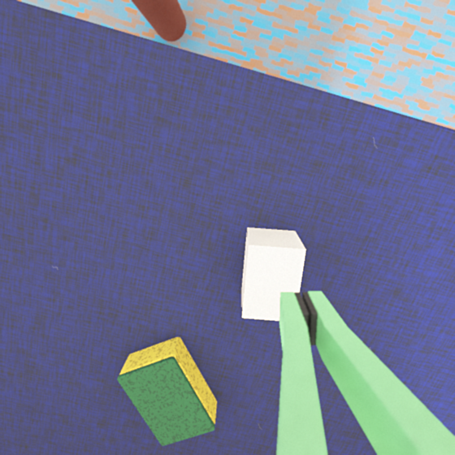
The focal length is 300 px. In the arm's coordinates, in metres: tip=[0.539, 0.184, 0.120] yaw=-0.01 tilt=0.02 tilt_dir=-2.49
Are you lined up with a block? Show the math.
Block: at (270, 270)
Going straight down, the gripper lands at: (266, 211)
Offset right in the picture ≈ -0.001 m
Offset up in the picture ≈ -0.040 m
Picture right, in the arm's axes = (cos(yaw), sin(yaw)) = (cos(-0.01), sin(-0.01)) = (1.000, -0.010)
Picture up, in the arm's axes = (-sin(yaw), cos(yaw)) = (0.010, 1.000)
Move = offset right * picture right + offset up * picture up = -0.001 * (1.000, -0.010) + (-0.040) * (0.010, 1.000) = (-0.001, -0.040) m
New position = tip + move = (0.539, 0.184) + (-0.001, -0.040) = (0.538, 0.144) m
Length of the move = sqrt((-0.001)^2 + (-0.040)^2) = 0.040 m
Lined up (within 0.02 m)? 0.040 >= 0.02, so no
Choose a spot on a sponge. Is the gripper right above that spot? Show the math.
Sponge: at (169, 392)
Going straight down, the gripper lands at: (266, 211)
Offset right in the picture ≈ -0.103 m
Offset up in the picture ≈ -0.185 m
Picture right, in the arm's axes = (cos(yaw), sin(yaw)) = (cos(-0.01), sin(-0.01)) = (1.000, -0.010)
Picture up, in the arm's axes = (-sin(yaw), cos(yaw)) = (0.010, 1.000)
Move = offset right * picture right + offset up * picture up = -0.103 * (1.000, -0.010) + (-0.185) * (0.010, 1.000) = (-0.105, -0.184) m
New position = tip + move = (0.539, 0.184) + (-0.105, -0.184) = (0.434, 0.000) m
Length of the move = sqrt((-0.105)^2 + (-0.184)^2) = 0.212 m
Lined up (within 0.02 m)? 0.212 >= 0.02, so no
